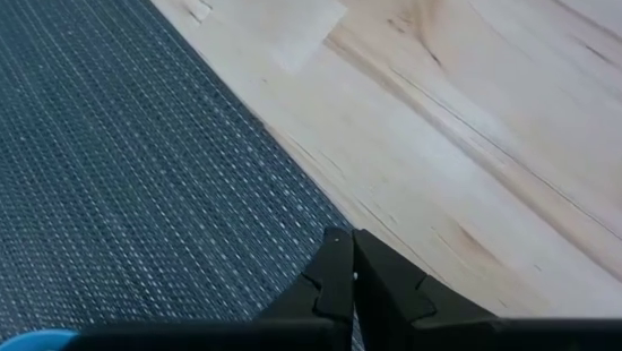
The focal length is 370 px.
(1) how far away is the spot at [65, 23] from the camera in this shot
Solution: 25.5 cm
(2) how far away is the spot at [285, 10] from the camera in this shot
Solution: 19.4 cm
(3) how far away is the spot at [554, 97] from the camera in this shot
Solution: 14.6 cm
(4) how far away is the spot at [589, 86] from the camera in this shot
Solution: 14.2 cm
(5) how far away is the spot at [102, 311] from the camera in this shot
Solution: 21.2 cm
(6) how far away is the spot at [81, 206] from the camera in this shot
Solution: 22.8 cm
